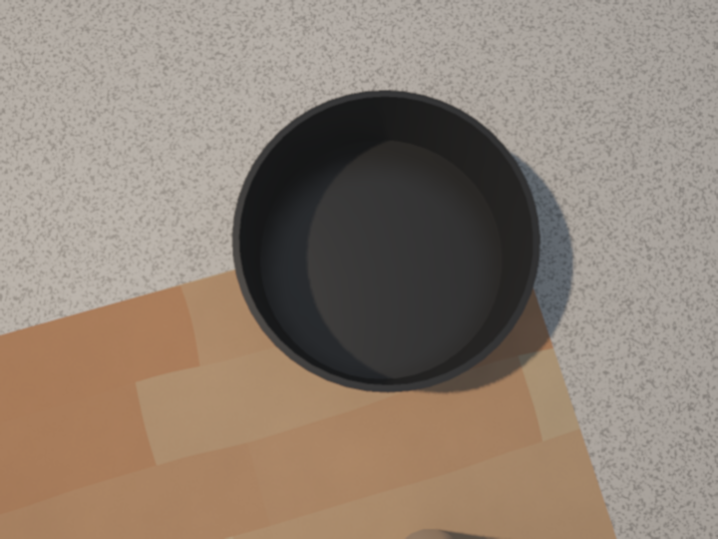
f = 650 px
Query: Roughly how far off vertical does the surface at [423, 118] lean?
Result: 1 deg.
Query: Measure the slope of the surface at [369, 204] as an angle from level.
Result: 0 deg.
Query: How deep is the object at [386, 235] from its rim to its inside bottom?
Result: 4.1 centimetres.
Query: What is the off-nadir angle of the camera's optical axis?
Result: 9 deg.
